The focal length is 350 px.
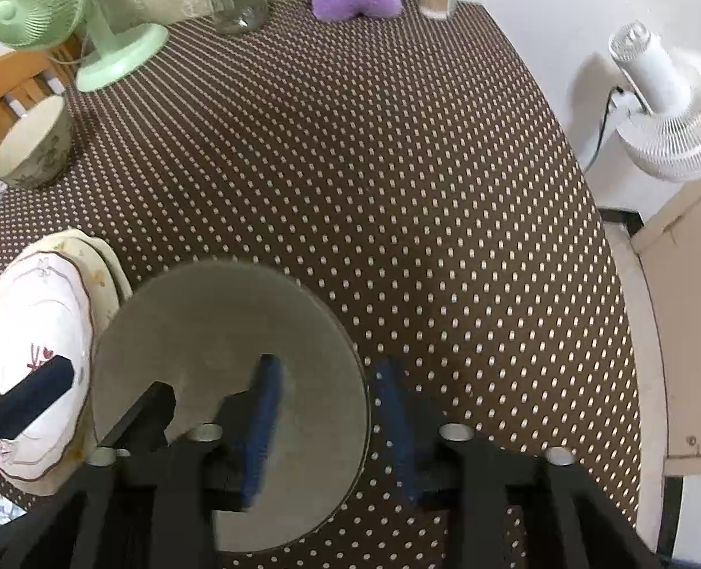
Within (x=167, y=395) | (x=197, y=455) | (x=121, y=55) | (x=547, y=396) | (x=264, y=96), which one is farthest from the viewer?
(x=121, y=55)

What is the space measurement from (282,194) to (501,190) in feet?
0.58

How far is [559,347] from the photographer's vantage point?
21.8 centimetres

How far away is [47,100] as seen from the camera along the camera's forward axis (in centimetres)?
26.1

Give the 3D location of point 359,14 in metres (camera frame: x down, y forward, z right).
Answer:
(-0.366, 0.376, 0.019)

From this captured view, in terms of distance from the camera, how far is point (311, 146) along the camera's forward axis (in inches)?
11.21

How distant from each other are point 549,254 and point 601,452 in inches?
6.14

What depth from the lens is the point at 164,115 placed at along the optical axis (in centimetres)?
31.6

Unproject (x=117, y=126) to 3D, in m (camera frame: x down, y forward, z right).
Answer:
(-0.187, 0.318, -0.272)

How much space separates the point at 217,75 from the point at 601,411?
0.49 m

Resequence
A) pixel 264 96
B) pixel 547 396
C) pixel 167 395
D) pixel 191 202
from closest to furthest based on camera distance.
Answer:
pixel 167 395, pixel 547 396, pixel 191 202, pixel 264 96

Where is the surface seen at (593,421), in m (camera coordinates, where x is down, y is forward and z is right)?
(0.097, 0.193, 0.174)

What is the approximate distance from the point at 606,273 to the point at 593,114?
2.152ft

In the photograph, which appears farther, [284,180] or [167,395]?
[284,180]

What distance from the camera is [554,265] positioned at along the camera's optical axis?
0.780 feet

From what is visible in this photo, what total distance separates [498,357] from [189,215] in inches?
10.04

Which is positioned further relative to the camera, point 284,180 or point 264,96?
point 264,96

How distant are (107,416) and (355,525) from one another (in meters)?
0.15

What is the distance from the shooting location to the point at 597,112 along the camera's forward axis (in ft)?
2.00

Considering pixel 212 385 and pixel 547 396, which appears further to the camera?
pixel 547 396

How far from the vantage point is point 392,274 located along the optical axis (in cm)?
23.8

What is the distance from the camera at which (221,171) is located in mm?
278

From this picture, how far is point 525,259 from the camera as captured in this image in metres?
0.24
